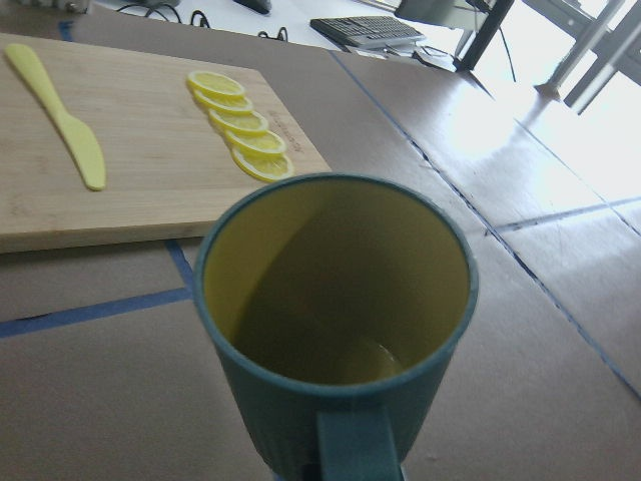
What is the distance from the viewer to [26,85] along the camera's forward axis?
366 millimetres

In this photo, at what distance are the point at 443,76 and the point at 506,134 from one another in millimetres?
185

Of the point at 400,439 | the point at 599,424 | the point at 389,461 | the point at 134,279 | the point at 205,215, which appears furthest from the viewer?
the point at 599,424

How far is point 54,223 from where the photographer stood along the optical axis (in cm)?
29.0

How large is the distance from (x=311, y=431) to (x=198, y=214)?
0.25 metres

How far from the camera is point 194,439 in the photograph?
254 millimetres

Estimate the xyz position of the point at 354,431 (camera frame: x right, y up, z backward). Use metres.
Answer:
(0.008, -0.045, -0.112)

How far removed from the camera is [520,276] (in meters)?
0.53

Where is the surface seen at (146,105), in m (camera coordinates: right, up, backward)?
(-0.156, 0.123, -0.416)

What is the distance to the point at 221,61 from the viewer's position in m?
0.57

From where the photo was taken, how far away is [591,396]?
0.43 m

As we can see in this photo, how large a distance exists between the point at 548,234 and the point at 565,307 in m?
0.15

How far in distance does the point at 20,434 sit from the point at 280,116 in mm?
382

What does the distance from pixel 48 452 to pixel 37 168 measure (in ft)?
0.62

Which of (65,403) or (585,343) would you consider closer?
(65,403)

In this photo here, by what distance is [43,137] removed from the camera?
33.6 cm

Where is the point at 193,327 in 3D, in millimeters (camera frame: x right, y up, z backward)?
(-82, -54, -301)

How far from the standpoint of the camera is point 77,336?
26.4cm

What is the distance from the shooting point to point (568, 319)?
1.674 ft

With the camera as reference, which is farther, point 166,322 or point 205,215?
point 205,215

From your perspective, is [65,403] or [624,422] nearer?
[65,403]

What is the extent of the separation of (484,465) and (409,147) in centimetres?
42.2

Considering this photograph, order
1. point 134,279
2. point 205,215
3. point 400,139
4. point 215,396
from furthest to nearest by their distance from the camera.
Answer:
point 400,139 → point 205,215 → point 134,279 → point 215,396
